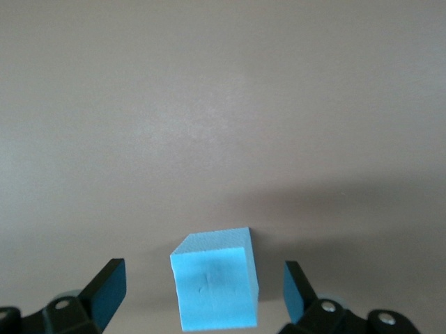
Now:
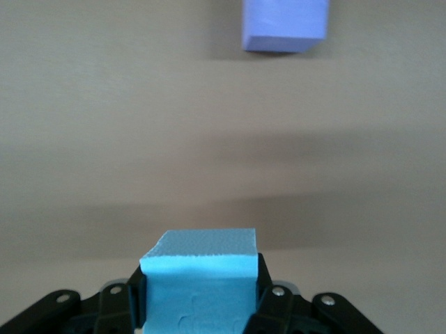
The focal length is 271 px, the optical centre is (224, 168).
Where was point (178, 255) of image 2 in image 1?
moved
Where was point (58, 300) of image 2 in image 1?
on the gripper
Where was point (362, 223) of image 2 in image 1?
out of view
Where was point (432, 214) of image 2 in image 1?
out of view
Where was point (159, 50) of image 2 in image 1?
out of view
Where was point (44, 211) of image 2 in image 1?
[361, 189]
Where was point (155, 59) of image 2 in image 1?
out of view
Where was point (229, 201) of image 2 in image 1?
out of view
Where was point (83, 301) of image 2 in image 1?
on the gripper
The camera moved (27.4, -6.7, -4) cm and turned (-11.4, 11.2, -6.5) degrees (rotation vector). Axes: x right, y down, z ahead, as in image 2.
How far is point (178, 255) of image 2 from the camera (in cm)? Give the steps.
Match in image 1: it moved, so can't triangulate
Depth by eye ≈ 12.8 cm
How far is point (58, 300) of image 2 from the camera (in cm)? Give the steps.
Match in image 1: it moves with the camera, so can't triangulate
Depth by eye ≈ 10.5 cm
